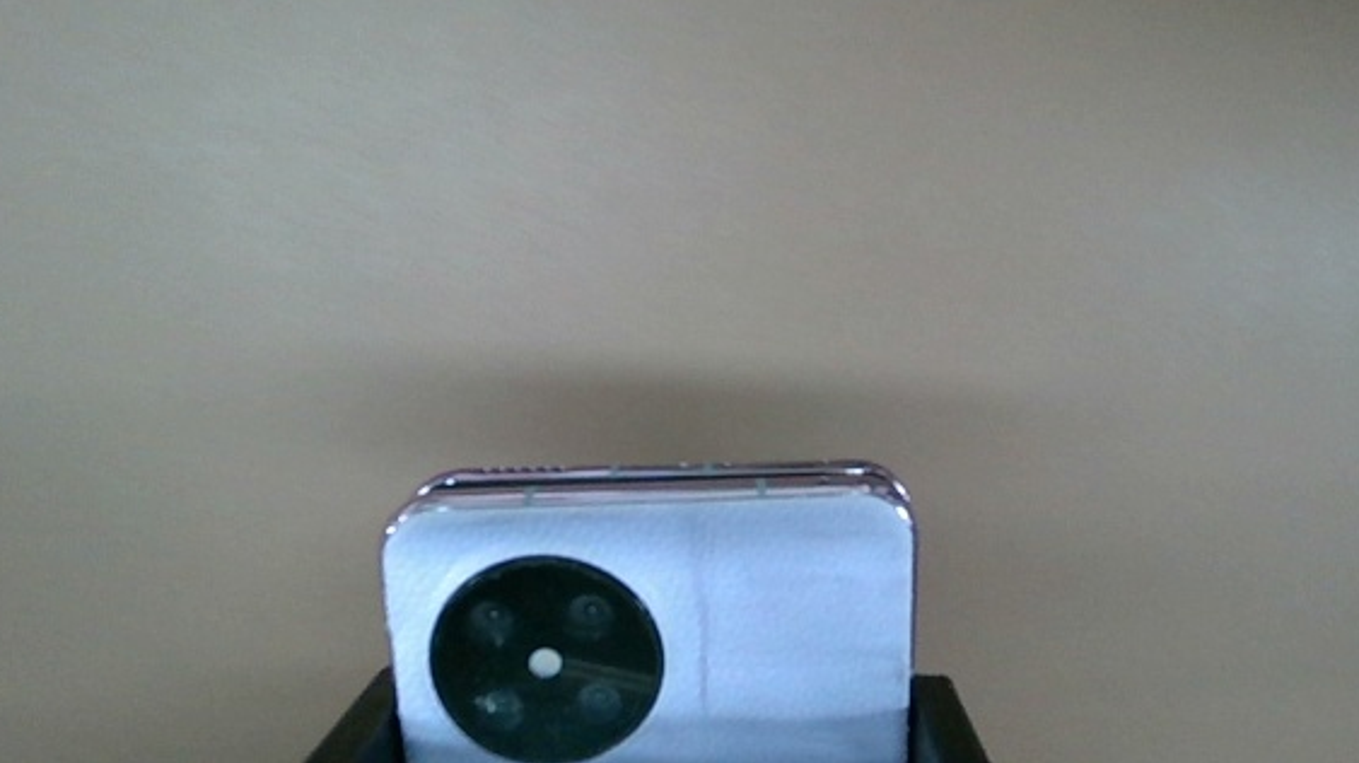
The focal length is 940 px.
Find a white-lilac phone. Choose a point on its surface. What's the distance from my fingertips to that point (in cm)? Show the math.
Where the fingertips would meet: pixel (665, 705), depth ≈ 16.4 cm
White-lilac phone: pixel (655, 660), depth ≈ 13.0 cm
Forward = object depth - fingertip depth = 13.0 - 16.4 = -3.4 cm
Right of the fingertips ≈ 0.1 cm
Down from the fingertips ≈ -1.9 cm
Straight-line distance = √(forward² + right² + down²) = √((-3.4)² + 0.1² + (-1.9)²) = 3.9 cm
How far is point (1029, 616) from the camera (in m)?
0.366
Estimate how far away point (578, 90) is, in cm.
31.8
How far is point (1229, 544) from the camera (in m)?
0.378
